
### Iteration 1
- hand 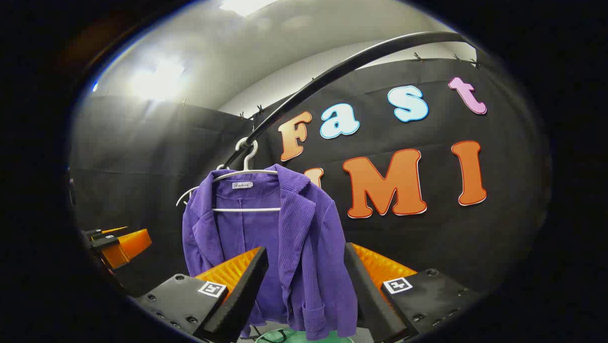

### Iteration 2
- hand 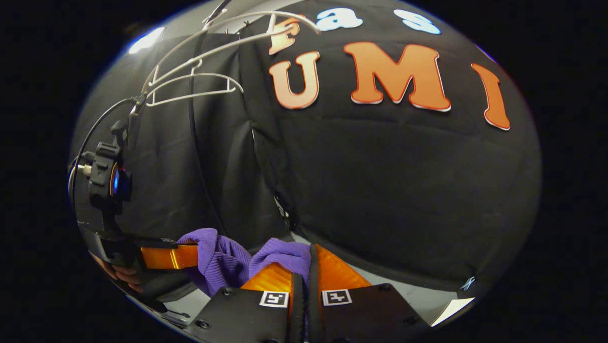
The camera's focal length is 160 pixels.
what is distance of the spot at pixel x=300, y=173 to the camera Approx. 844 millimeters
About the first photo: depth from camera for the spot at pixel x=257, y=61 Approx. 2026 millimeters
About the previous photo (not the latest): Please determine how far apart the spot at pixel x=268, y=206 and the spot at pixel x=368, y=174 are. Approx. 521 millimeters
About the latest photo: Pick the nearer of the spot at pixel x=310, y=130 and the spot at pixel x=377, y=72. The spot at pixel x=377, y=72
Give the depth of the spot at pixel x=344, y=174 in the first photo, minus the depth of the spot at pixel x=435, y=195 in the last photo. 353 millimeters
